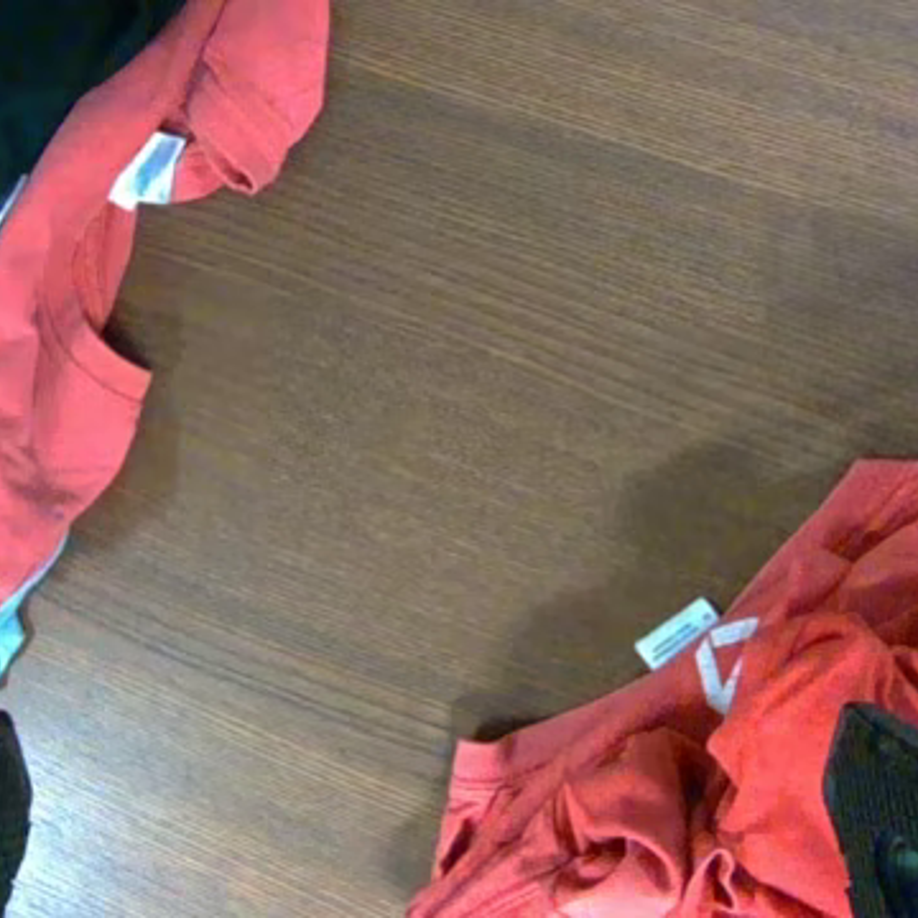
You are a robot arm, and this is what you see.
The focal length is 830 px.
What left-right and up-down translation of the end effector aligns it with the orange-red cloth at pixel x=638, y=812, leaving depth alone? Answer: 2.6 inches to the right, then 5.9 inches down
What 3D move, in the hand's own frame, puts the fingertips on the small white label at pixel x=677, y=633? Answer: 3.8 inches to the right, then 5.2 inches down, then 7.5 inches forward
